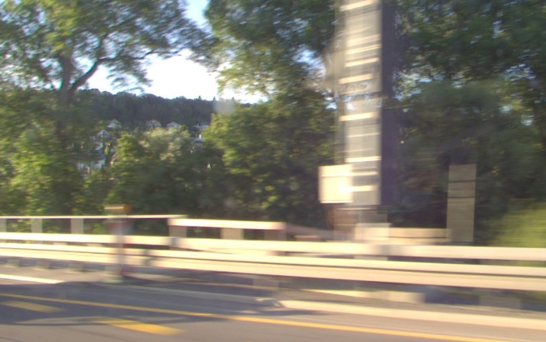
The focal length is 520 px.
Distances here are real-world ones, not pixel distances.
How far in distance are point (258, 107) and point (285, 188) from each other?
31.5 ft

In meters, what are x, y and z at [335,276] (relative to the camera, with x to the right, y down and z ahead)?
(0.97, 1.59, 7.98)

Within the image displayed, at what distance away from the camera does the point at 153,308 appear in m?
8.23

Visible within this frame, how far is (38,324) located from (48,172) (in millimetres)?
30667

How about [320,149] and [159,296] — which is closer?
[159,296]

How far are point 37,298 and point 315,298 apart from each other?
480 centimetres

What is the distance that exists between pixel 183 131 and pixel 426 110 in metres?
46.5

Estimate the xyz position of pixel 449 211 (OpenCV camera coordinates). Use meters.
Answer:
(12.18, 2.65, 34.49)

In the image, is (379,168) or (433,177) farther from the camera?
(433,177)

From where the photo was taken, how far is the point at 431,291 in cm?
817

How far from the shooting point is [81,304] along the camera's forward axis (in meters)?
8.78

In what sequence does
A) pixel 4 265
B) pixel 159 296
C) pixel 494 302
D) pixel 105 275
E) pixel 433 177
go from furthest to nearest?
pixel 433 177 > pixel 4 265 > pixel 105 275 > pixel 159 296 > pixel 494 302

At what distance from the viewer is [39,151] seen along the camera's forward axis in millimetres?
37254

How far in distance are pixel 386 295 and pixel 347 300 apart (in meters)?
0.62

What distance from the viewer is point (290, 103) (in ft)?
152

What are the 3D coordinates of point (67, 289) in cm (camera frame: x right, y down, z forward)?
(-386, 219, 1050)

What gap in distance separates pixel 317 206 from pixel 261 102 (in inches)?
517

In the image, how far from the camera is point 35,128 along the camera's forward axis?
41622mm

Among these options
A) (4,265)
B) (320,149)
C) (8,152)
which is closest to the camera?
(4,265)

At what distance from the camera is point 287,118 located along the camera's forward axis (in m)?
45.9

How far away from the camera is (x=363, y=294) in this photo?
26.9ft

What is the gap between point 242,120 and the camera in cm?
4433

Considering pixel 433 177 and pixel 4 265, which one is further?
pixel 433 177
